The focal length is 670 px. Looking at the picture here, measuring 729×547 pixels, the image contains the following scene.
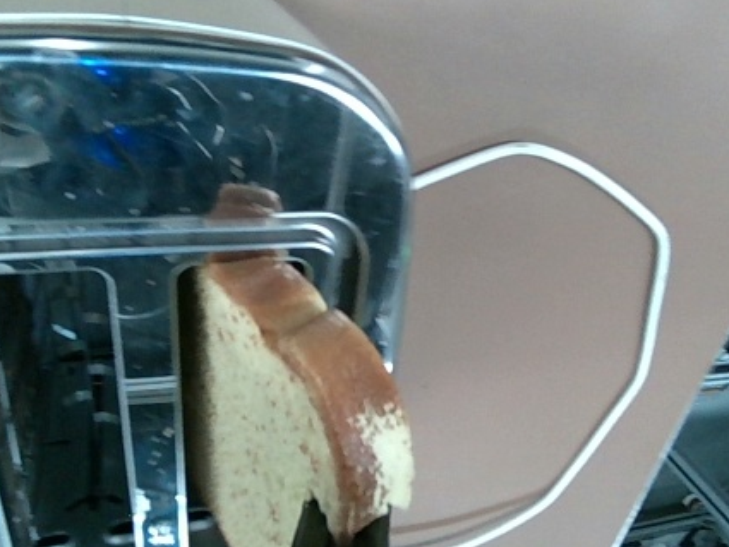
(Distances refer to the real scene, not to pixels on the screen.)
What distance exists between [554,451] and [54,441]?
1.481ft

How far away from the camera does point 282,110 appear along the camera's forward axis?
16.4 cm

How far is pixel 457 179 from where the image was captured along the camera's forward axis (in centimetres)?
40.2

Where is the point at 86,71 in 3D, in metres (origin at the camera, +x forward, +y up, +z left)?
(0.147, 0.044, 0.060)

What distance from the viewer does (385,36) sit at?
0.347 meters

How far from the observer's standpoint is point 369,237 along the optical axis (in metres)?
0.189

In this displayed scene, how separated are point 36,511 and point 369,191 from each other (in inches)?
6.19

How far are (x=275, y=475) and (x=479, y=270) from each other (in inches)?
11.72

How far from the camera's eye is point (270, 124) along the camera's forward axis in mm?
165

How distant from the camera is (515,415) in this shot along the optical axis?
0.528 meters

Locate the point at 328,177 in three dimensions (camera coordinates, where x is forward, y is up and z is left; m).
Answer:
(0.176, 0.025, 0.009)

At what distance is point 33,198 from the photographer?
155 millimetres

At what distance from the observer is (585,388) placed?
0.538m

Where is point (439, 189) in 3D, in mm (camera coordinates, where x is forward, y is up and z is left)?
(403, 51, -46)

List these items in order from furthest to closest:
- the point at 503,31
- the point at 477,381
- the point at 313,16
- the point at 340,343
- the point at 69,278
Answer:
the point at 477,381, the point at 503,31, the point at 313,16, the point at 69,278, the point at 340,343

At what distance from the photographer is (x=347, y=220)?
7.27 inches

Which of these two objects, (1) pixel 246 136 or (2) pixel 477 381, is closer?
(1) pixel 246 136

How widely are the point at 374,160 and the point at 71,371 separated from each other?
0.380ft

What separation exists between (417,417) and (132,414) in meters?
0.323

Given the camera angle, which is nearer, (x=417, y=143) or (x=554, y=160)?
(x=417, y=143)

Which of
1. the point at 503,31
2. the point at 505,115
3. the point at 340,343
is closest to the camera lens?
the point at 340,343

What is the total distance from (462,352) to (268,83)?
344mm

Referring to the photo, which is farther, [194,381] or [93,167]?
[194,381]
